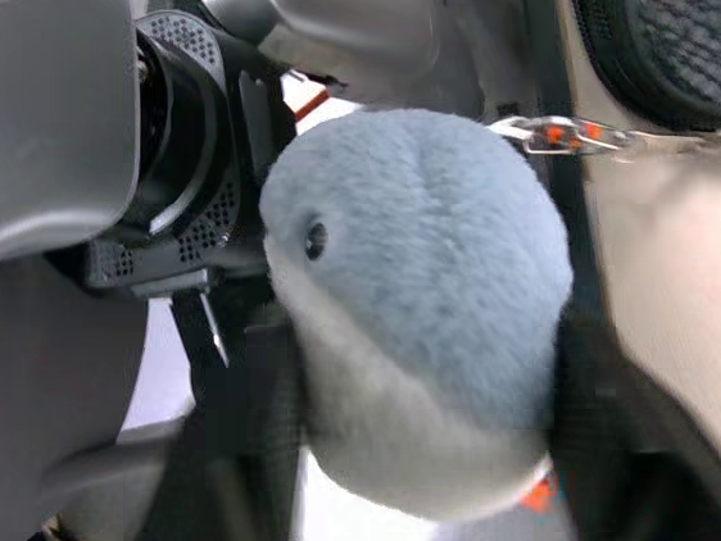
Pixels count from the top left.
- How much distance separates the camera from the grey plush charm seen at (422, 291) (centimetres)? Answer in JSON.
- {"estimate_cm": 7.1}
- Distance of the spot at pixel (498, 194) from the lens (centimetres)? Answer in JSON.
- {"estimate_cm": 7.7}
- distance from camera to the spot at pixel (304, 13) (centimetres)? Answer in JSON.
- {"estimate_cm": 25.5}
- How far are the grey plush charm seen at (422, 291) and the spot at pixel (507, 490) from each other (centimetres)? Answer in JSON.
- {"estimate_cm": 4.0}
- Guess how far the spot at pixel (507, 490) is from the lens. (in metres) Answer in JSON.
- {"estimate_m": 0.084}
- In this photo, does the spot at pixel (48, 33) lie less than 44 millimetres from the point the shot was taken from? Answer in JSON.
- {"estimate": false}
